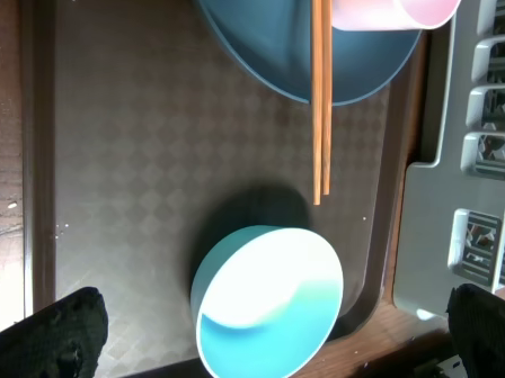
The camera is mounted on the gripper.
Once the picture is given a quarter turn to the left, is the light blue cup at <267, 278> positioned lower or higher than the pinkish-white cup at <386, 1>? Answer: Lower.
To move the pinkish-white cup at <386, 1> toward the middle of the image, do I slide it right or left? Answer: Left.
When a scanner sweeps this picture from top to bottom, does it reach the pinkish-white cup at <386, 1> earlier than the light blue cup at <267, 278>? Answer: Yes.
